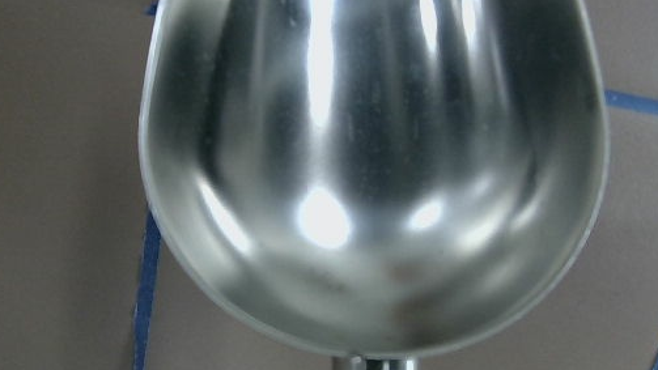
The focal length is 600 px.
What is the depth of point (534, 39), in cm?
15.0
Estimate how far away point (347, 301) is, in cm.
12.4
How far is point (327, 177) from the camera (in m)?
0.13
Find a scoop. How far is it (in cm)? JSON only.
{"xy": [369, 110], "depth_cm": 13.9}
